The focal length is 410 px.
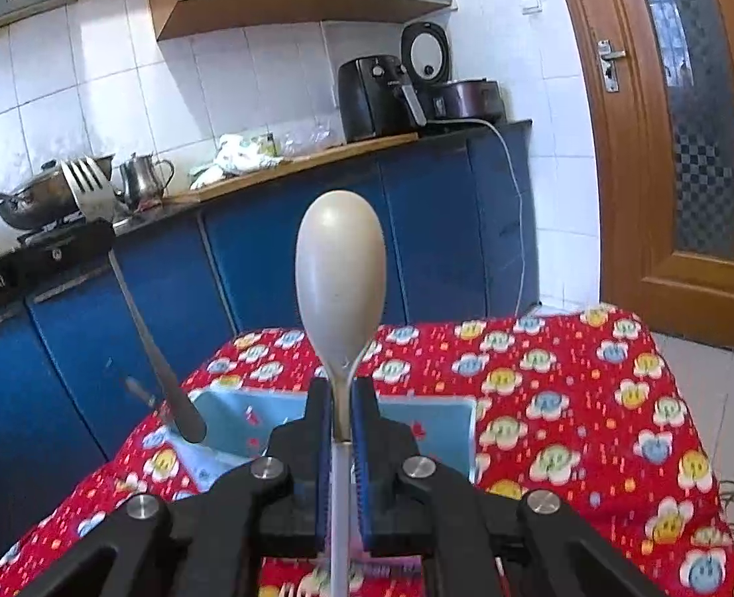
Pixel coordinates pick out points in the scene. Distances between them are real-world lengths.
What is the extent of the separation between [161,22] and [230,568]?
131.2 centimetres

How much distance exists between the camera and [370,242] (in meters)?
0.12

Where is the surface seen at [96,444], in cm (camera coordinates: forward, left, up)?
(66.0, 54.6, -30.7)

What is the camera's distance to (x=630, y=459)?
0.25m

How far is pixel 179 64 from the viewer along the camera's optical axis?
1036mm

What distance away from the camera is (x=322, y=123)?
1404 mm

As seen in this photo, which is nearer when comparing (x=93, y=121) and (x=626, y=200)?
(x=93, y=121)

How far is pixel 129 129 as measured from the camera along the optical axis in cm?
99.4

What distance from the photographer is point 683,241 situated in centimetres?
106.4

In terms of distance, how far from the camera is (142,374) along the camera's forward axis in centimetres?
70.9

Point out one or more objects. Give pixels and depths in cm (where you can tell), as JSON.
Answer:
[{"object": "wooden door", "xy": [694, 91]}, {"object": "light blue utensil caddy", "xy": [229, 423], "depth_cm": 28.5}, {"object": "metal fork", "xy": [137, 310]}, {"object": "beige spoon", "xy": [340, 284], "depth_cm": 12.0}]

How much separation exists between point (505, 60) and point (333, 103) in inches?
27.36

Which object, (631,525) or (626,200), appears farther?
(626,200)

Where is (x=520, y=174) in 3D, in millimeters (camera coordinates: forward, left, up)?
(1410, -586, 462)

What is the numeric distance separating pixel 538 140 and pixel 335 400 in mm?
1549

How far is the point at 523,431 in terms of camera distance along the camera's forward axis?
0.32m

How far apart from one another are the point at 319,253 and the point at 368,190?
34.90 inches

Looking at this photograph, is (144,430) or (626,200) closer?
(144,430)
